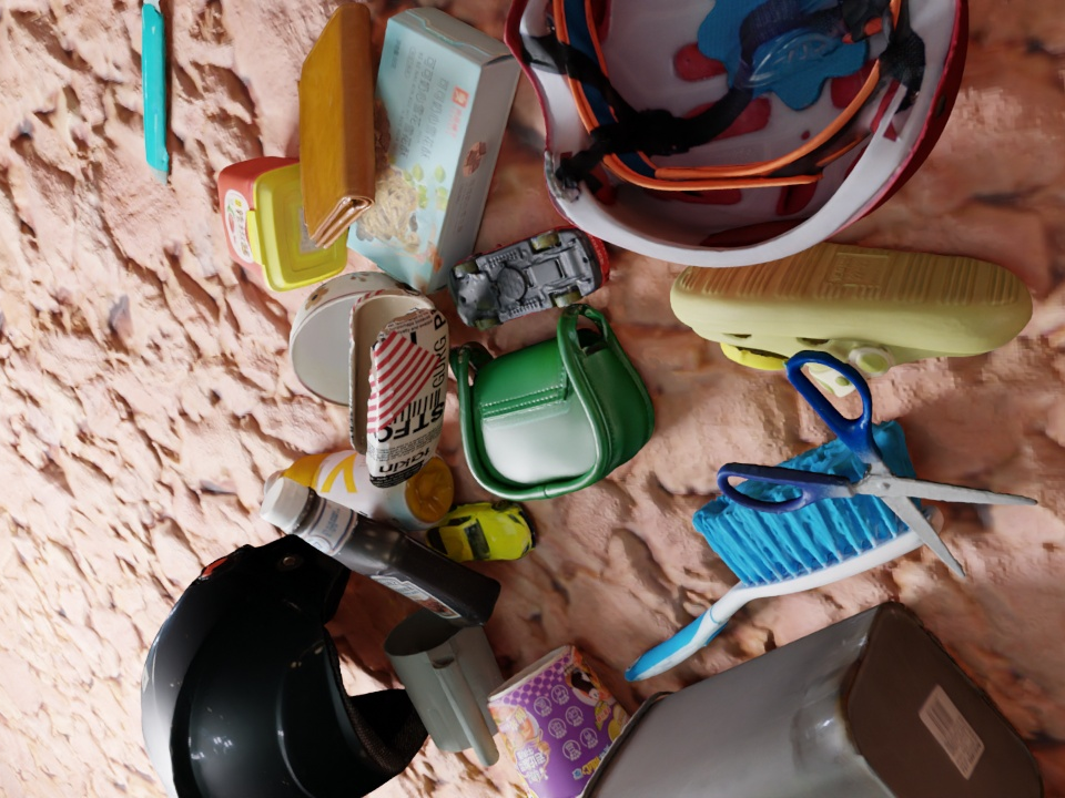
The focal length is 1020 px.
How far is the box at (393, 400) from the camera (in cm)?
73.5
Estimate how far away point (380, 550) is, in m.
0.773
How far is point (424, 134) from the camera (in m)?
0.652
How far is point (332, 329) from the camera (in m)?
0.726
